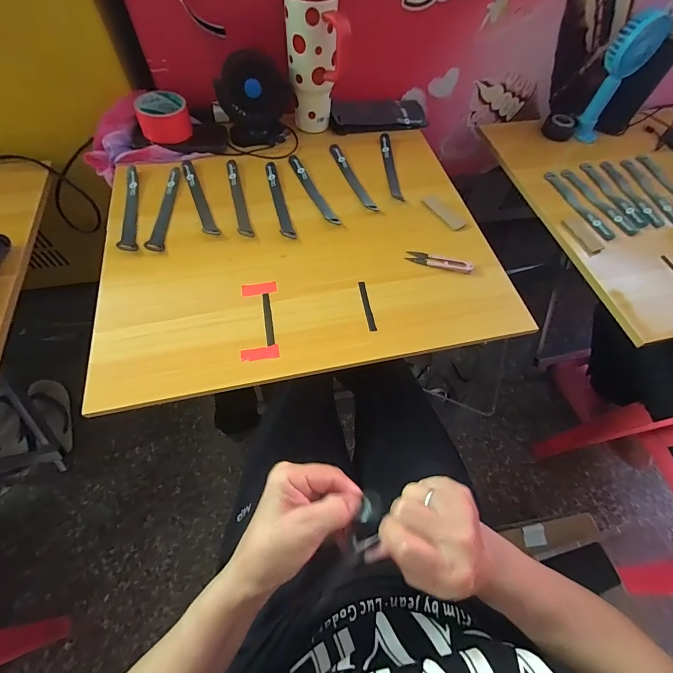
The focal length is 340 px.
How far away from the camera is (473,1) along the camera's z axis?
0.622m

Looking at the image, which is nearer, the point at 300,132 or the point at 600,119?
the point at 300,132

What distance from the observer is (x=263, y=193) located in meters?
0.597

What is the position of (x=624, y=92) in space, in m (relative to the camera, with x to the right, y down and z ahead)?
(0.629, -0.534, 0.735)

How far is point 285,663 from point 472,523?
0.716 ft

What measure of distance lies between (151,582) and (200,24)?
1.112 meters

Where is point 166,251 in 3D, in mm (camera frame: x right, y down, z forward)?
(-258, -130, 521)

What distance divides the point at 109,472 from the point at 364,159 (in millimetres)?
958

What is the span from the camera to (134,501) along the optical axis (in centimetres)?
86.0

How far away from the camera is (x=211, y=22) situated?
1.853 feet

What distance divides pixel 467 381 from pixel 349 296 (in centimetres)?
69.2

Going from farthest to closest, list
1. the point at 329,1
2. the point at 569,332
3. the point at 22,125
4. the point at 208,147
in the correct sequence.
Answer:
the point at 569,332 → the point at 22,125 → the point at 208,147 → the point at 329,1

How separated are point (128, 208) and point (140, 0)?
1.098ft

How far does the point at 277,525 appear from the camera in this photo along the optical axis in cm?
26.3

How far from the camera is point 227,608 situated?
0.847 ft

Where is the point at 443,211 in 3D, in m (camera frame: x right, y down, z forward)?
(0.187, -0.220, 0.593)

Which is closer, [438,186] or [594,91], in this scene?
[438,186]

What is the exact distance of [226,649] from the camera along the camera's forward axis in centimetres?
26.6

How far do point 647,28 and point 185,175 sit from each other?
0.858 m

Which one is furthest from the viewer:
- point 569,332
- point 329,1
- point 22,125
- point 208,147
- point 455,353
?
point 569,332

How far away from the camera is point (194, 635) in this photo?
25.5 cm

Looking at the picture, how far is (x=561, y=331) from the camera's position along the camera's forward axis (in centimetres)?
124.5

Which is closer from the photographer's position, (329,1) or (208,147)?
(329,1)
